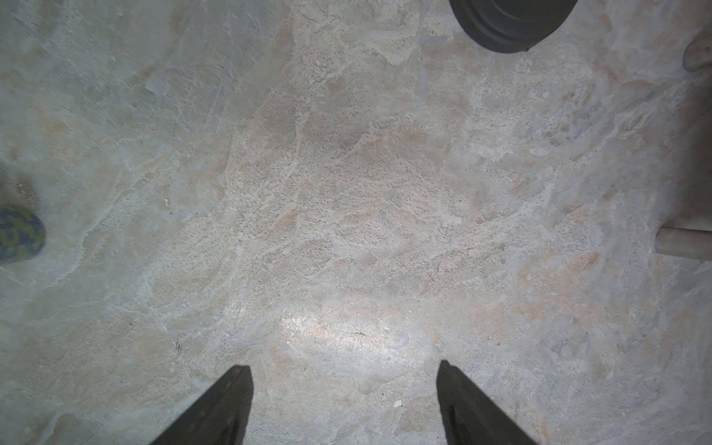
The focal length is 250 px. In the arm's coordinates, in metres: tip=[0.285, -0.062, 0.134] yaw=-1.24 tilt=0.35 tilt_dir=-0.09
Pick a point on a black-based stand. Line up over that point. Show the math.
Black-based stand: at (513, 22)
Where the gripper would land: (325, 274)
Offset right in the picture ≈ 0.143 m
Offset up in the picture ≈ 0.181 m
Picture right, in the arm's axes = (cos(yaw), sin(yaw)) = (cos(-1.24), sin(-1.24)) = (0.325, -0.946)
Picture up, in the arm's axes = (-sin(yaw), cos(yaw)) = (0.946, 0.325)
Move = offset right · picture right + offset up · picture up = 0.143 · (0.325, -0.946) + 0.181 · (0.946, 0.325) = (0.218, -0.076) m
Target = tip + move = (0.285, -0.062) + (0.218, -0.076) = (0.503, -0.138) m
Distance to move = √(0.218² + (-0.076)²) = 0.231 m
Lined up before the move (within 0.02 m)? 0.231 ≥ 0.02, so no
